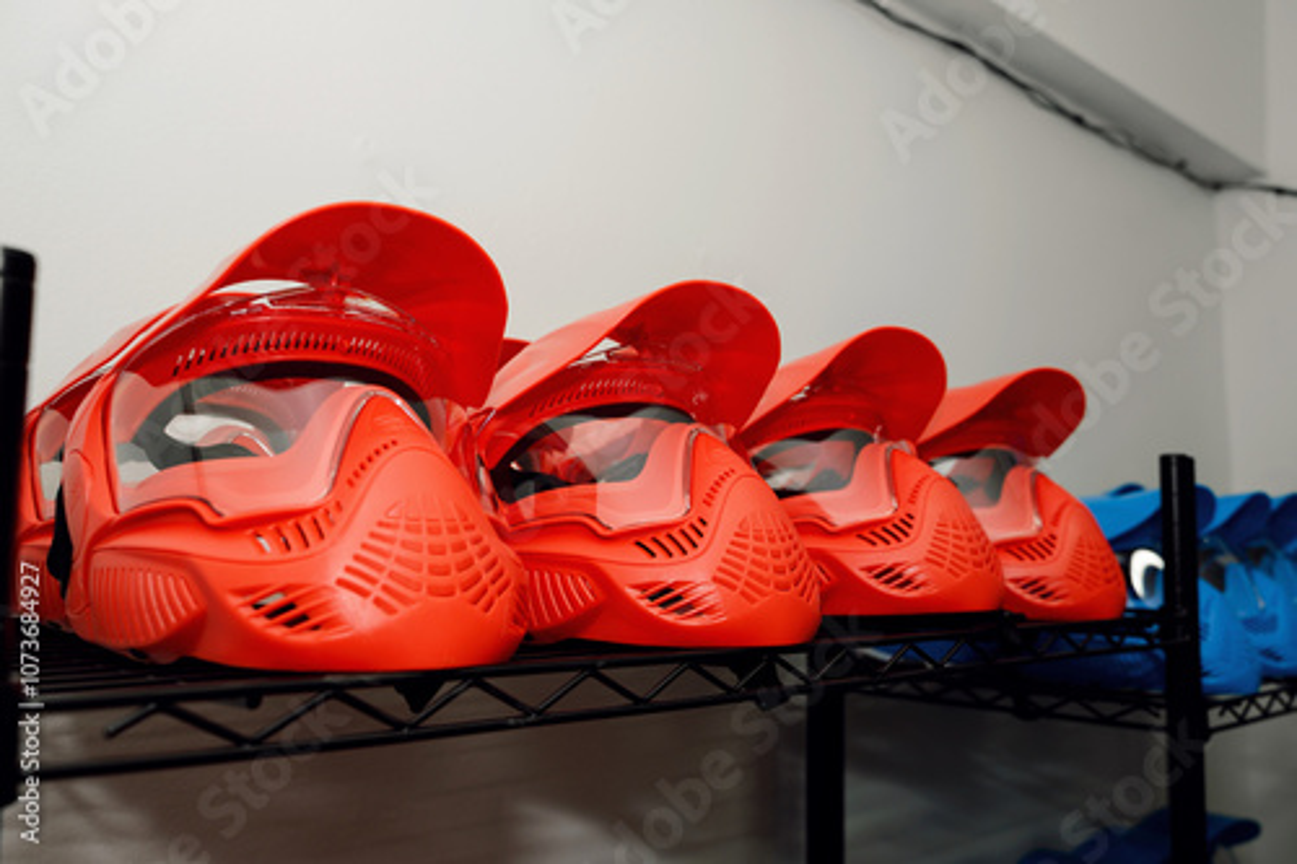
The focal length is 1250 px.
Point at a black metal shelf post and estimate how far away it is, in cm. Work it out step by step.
Pixel: (1181, 662)
Edges: (1176, 455), (1186, 860)
Span in the image = √((1186 − 1176)² + (860 − 455)²) = 405 px
Actual span ≈ 30.0 cm
Depth = focal length × actual span ÷ span in the image = 1250 × 30.0 ÷ 405 = 92.6 cm
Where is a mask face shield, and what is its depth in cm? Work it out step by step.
Pixel: (263, 398)
Edges: (110, 450), (434, 343)
Span in the image = √((434 − 110)² + (450 − 343)²) = 341 px
Actual span ≈ 16.0 cm
Depth = focal length × actual span ÷ span in the image = 1250 × 16.0 ÷ 341 = 58.7 cm
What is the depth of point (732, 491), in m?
0.66
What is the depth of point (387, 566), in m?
0.53
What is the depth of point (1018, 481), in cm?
89.8
